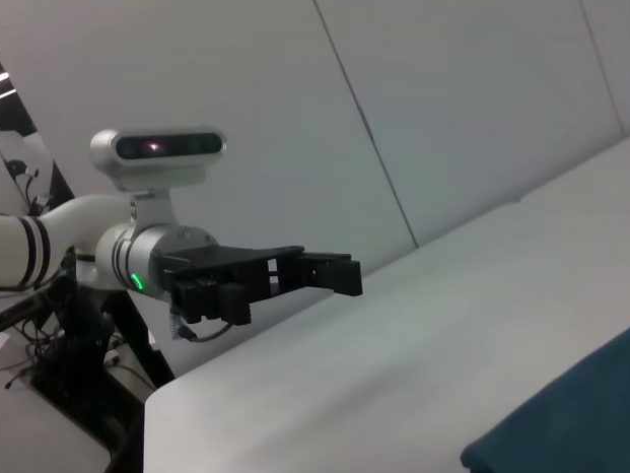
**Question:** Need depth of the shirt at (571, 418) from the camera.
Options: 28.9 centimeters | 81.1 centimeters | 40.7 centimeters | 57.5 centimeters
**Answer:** 40.7 centimeters

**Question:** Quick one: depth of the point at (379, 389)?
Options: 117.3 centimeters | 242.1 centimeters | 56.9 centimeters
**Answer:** 56.9 centimeters

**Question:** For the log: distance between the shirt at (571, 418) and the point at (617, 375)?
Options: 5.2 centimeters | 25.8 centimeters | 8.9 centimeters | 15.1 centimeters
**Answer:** 5.2 centimeters

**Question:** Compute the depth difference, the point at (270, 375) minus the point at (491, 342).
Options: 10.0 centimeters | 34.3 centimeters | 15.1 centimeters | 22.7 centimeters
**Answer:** 15.1 centimeters

